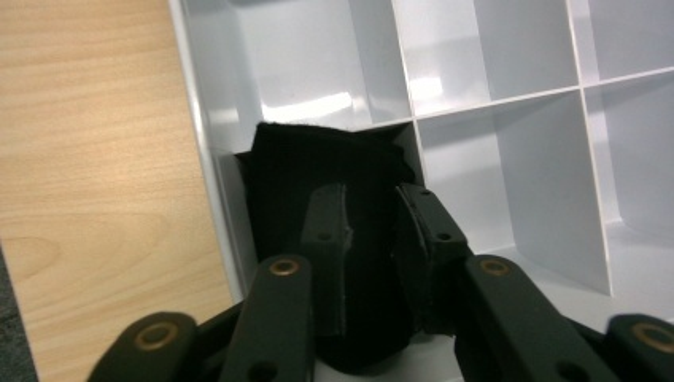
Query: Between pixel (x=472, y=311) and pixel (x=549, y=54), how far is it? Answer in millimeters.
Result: 112
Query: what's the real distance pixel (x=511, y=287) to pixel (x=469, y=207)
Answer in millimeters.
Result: 116
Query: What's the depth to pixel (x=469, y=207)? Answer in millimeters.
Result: 174
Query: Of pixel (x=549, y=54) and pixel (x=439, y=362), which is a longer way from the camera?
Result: pixel (x=549, y=54)
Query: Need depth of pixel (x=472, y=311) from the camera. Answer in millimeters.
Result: 66
